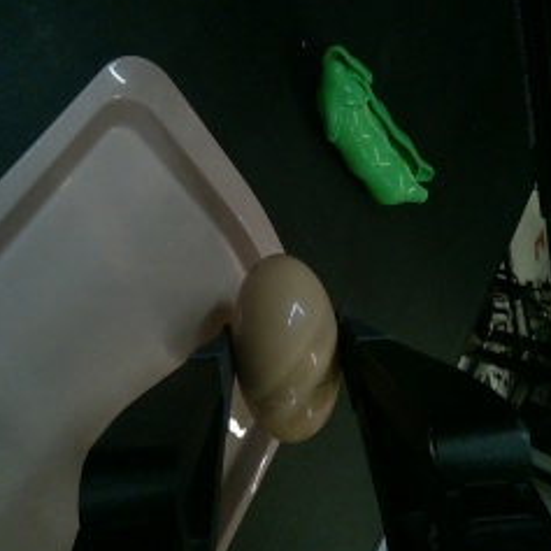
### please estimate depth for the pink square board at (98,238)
0.15 m.

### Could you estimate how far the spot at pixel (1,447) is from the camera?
That's 0.14 m.

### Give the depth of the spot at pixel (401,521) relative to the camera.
0.10 m or so.

